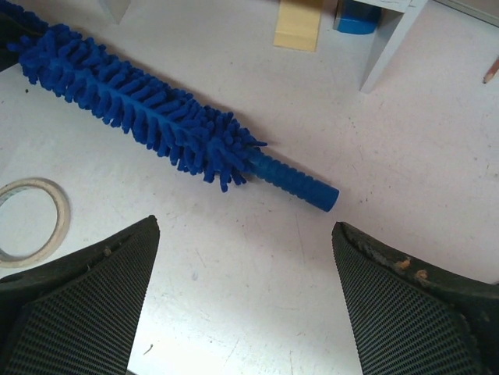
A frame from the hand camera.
Would you mind estimating how wide the ribbed blue handle is? Tell me briefly. The ribbed blue handle measures 2.1 centimeters across.
What's the end-to-end length of the ribbed blue handle? Answer in a sentence. The longest measurement of the ribbed blue handle is around 9.0 centimeters.
How long would a straight line from the tape roll at pixel column 63, row 220 to the ribbed blue handle at pixel column 313, row 191 be? Answer in a sentence. The ribbed blue handle at pixel column 313, row 191 lies at a distance from the tape roll at pixel column 63, row 220 of about 25.6 centimeters.
